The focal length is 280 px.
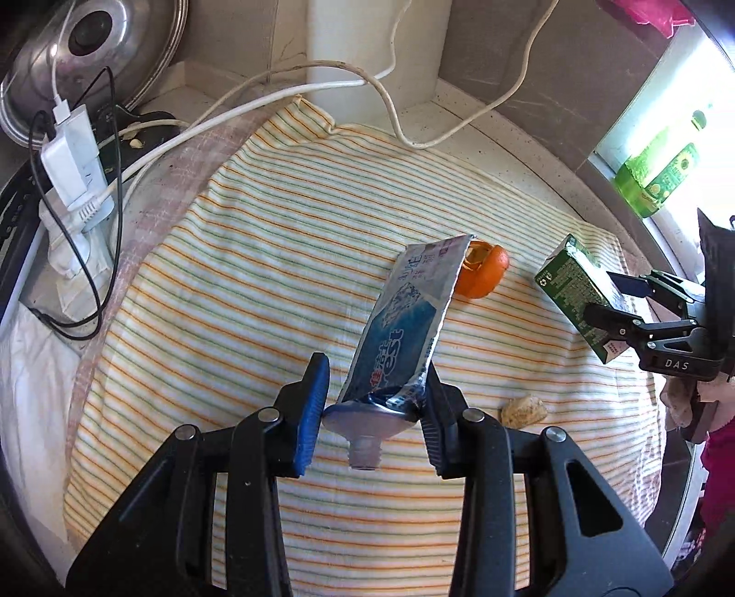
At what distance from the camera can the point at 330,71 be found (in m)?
0.223

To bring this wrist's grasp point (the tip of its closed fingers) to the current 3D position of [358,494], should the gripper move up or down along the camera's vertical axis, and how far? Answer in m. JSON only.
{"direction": "down", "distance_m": 0.084}

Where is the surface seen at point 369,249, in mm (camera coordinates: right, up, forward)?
(0, 33, 218)

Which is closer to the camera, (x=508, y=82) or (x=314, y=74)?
(x=314, y=74)

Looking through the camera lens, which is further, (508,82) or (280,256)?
(508,82)

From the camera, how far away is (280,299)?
18.3cm

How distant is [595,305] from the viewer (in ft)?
0.599

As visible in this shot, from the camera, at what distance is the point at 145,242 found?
171 mm

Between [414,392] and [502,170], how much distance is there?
397 millimetres

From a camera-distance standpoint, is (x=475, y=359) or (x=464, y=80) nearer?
(x=475, y=359)

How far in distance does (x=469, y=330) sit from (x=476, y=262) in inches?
2.04

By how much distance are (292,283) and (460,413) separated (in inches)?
5.71

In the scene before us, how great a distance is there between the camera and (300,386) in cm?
9.1

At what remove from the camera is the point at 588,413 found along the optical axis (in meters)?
0.186

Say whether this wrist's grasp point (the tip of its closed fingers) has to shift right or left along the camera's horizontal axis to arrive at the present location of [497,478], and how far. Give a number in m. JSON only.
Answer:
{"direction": "right", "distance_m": 0.029}

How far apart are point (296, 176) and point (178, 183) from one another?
0.114 m

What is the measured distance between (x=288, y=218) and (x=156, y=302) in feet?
0.396

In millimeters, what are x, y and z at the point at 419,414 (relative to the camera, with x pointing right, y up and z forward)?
(17, -43, 91)

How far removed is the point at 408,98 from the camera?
0.357 m

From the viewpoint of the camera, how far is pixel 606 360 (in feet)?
0.604

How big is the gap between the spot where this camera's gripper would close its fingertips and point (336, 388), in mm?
45

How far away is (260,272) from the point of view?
18.7 centimetres

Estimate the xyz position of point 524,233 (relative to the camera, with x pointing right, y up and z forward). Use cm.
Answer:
(17.8, 6.8, 28.4)

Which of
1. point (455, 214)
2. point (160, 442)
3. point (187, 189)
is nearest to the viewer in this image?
point (160, 442)

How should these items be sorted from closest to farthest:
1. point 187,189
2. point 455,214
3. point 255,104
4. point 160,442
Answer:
1. point 160,442
2. point 255,104
3. point 187,189
4. point 455,214

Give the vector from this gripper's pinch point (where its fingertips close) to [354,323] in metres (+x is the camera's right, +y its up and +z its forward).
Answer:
(-0.009, 0.014, 0.056)

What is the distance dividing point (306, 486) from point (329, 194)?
0.222 metres
